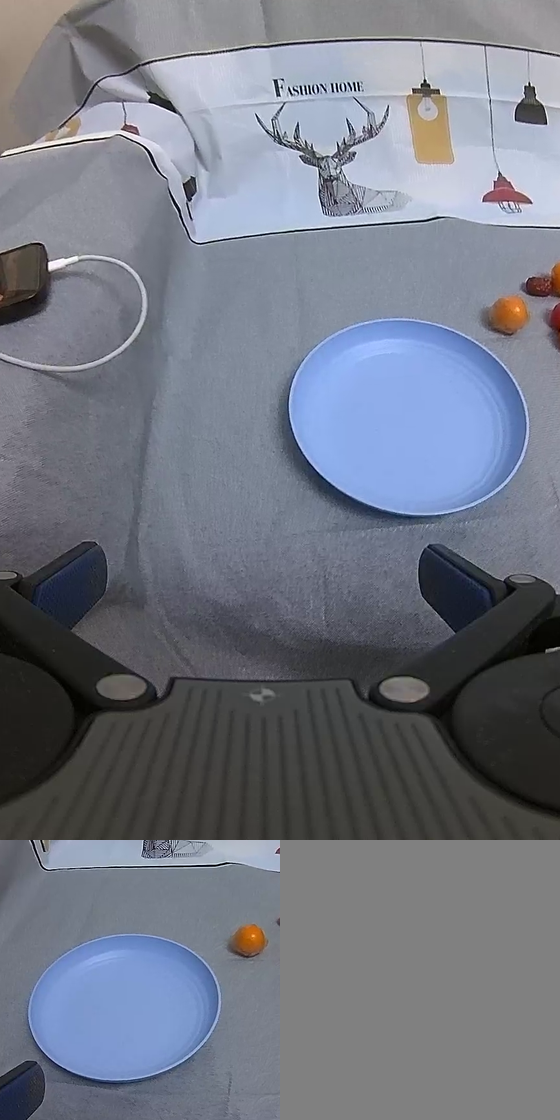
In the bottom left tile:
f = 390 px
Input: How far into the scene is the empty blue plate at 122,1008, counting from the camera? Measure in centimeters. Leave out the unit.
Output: 40.5
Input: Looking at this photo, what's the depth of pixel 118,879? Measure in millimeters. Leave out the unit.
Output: 604
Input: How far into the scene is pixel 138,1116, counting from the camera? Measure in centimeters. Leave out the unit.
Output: 32.6
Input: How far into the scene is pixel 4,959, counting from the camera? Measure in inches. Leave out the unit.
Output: 19.4
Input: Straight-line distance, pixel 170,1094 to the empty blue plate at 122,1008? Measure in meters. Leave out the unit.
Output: 0.108
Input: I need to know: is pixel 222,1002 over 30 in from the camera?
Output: No
